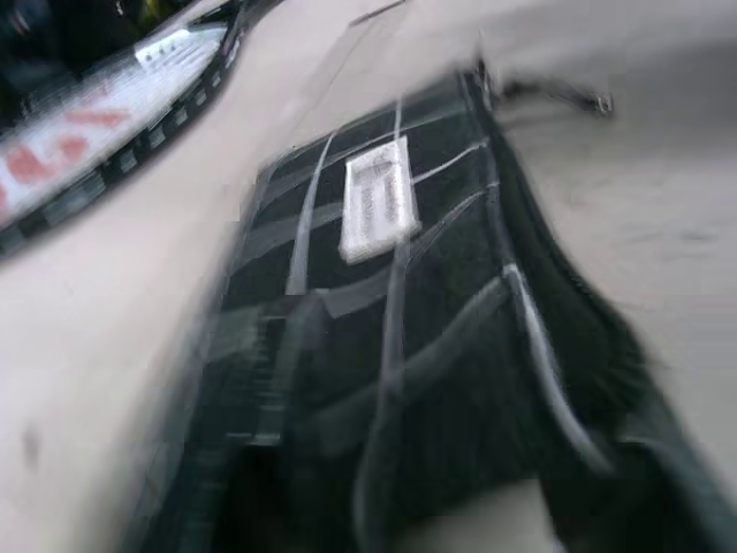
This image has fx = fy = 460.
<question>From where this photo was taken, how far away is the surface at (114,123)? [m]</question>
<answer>0.348 metres.</answer>
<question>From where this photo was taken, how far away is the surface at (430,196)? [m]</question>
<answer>0.137 metres.</answer>
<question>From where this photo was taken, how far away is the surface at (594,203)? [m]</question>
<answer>0.170 metres.</answer>
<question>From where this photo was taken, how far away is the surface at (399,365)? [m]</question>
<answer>0.104 metres.</answer>
